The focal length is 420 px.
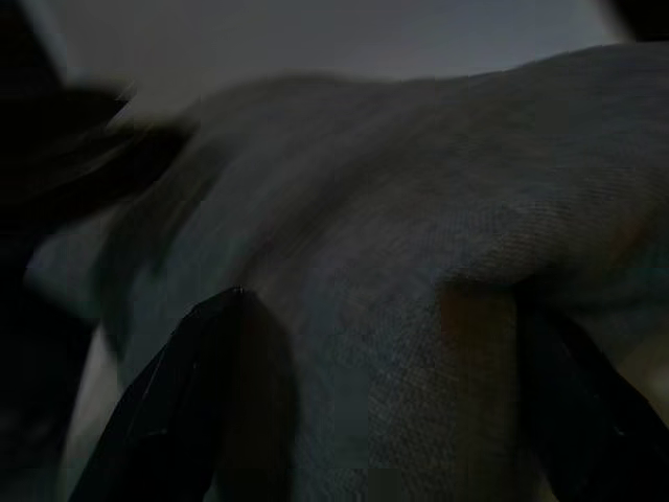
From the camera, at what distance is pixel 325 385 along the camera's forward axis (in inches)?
3.41

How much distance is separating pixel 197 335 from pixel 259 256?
33 mm

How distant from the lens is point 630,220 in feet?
0.284

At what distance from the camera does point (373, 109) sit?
0.456ft

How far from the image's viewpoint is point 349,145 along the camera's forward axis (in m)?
0.122

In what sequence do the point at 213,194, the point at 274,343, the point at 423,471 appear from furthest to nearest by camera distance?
the point at 213,194
the point at 274,343
the point at 423,471

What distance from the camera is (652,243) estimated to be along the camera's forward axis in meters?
0.090

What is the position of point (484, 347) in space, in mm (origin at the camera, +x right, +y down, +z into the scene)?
(29, 20, 81)

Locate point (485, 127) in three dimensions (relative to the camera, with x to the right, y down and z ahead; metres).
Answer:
(0.039, -0.029, 0.108)

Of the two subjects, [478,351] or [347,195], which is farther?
[347,195]

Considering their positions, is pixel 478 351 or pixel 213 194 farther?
pixel 213 194

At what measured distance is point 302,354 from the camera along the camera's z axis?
0.094m

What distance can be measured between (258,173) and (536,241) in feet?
0.297

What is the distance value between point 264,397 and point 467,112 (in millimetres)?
89

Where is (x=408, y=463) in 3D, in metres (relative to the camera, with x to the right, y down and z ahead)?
(0.013, 0.038, 0.073)

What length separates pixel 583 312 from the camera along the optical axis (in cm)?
9.7

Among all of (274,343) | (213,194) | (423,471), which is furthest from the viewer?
(213,194)

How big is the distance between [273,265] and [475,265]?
5.3 centimetres

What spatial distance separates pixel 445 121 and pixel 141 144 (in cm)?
9.5

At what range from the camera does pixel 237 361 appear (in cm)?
9.8

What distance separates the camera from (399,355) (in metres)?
0.076
